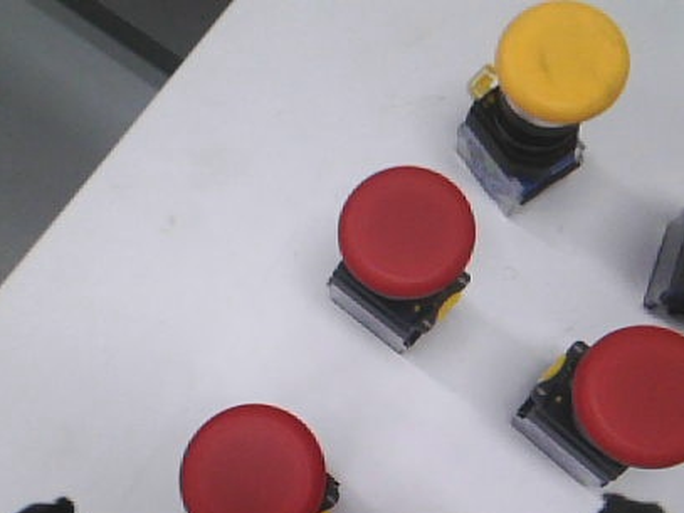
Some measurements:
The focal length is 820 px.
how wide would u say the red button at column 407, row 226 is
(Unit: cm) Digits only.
3.8
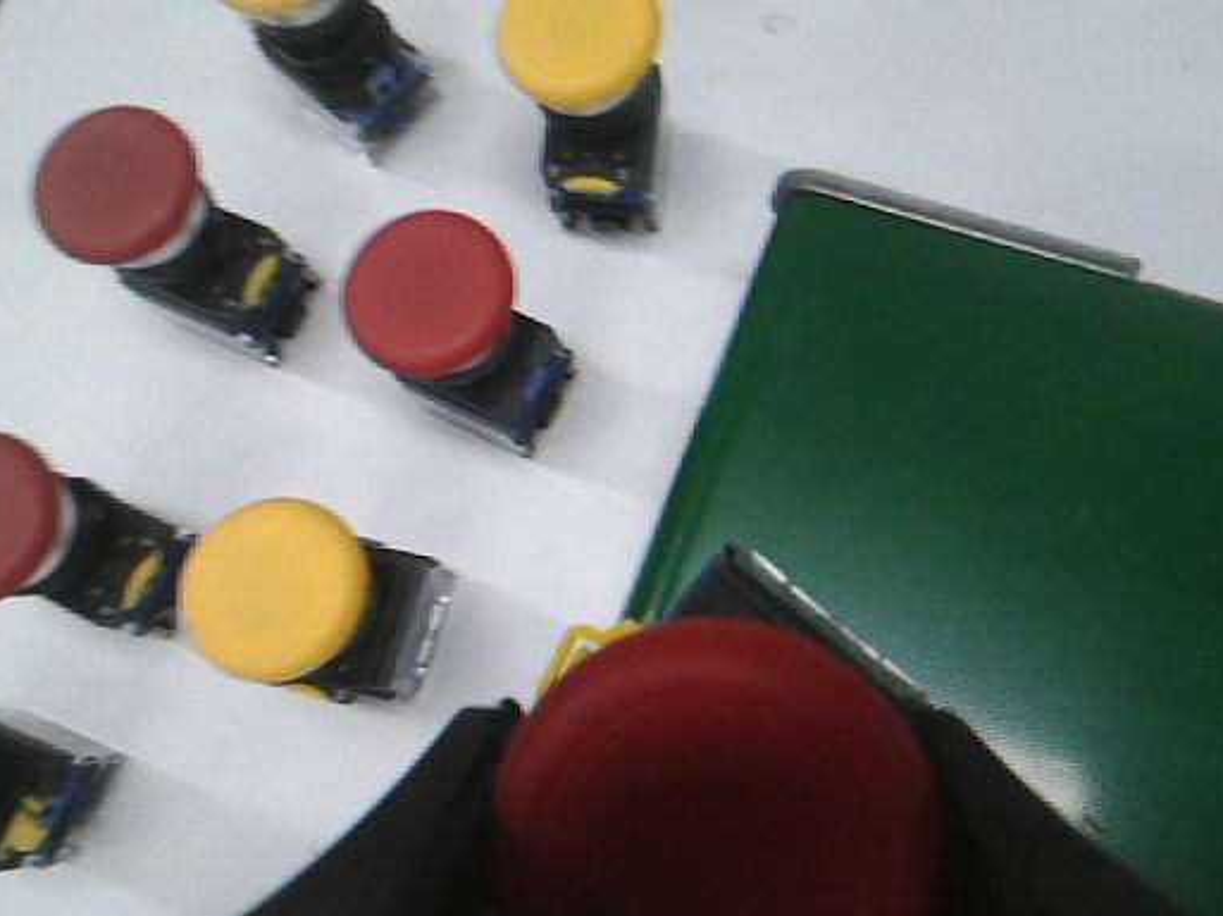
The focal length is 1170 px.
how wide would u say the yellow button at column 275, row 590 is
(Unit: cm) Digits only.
3.8
